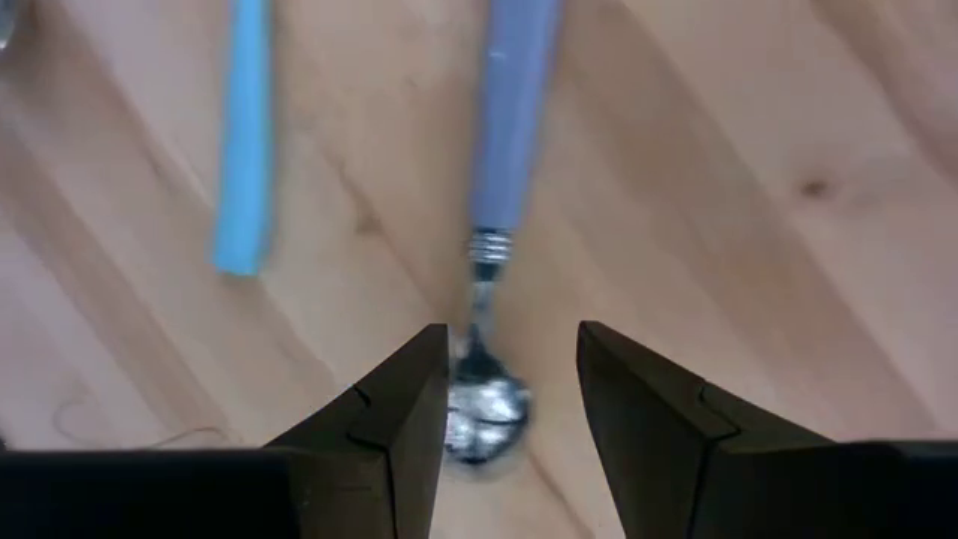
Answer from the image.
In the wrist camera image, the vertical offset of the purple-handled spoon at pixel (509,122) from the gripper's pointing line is 5 cm up.
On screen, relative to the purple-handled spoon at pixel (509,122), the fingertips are lower.
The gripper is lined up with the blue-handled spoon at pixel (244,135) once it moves 8 cm to the left and 4 cm up.
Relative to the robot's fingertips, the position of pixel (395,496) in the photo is lower.
